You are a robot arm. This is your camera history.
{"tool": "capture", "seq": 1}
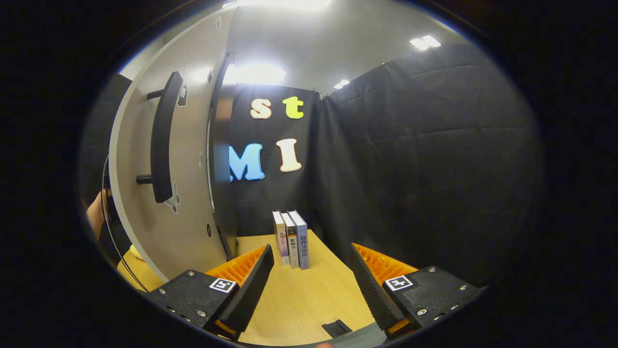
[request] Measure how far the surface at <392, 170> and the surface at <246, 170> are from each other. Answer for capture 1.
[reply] The surface at <392, 170> and the surface at <246, 170> sit about 0.927 metres from each other.
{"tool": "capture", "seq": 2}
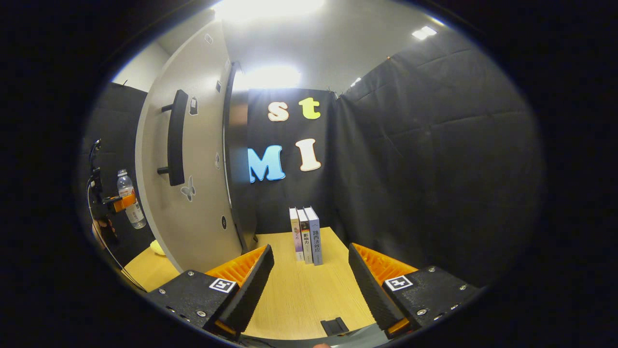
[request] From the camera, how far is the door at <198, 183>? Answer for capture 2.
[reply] The range from the camera to the door at <198, 183> is 0.252 metres.
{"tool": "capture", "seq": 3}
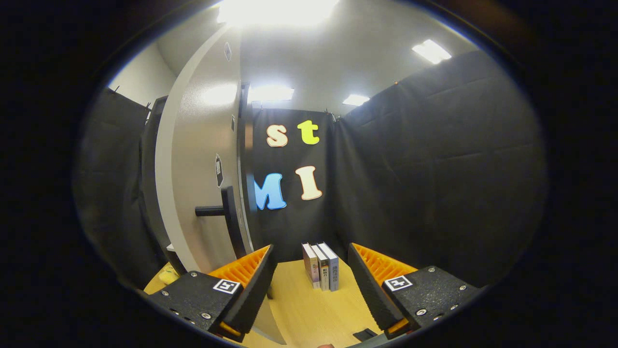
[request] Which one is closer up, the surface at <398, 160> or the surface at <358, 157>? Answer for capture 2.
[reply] Between the surface at <398, 160> and the surface at <358, 157>, the lens is nearest to the surface at <398, 160>.
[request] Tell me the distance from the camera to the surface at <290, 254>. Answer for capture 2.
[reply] Judging by eye, the surface at <290, 254> is 0.642 metres from the camera.
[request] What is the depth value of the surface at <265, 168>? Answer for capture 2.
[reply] Relative to the camera, the surface at <265, 168> sits at a depth of 1.097 metres.
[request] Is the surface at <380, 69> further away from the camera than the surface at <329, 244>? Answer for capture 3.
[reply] Yes
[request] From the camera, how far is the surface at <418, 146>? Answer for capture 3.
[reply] Along the camera's viewing axis, the surface at <418, 146> is 0.667 metres out.
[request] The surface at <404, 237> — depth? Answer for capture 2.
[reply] The distance between the camera and the surface at <404, 237> comes out to 0.659 metres.
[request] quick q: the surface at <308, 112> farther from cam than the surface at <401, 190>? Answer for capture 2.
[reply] Yes
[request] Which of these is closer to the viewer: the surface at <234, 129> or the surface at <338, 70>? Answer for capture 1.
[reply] Comparing the surface at <234, 129> with the surface at <338, 70>, the nearer to the camera is the surface at <234, 129>.
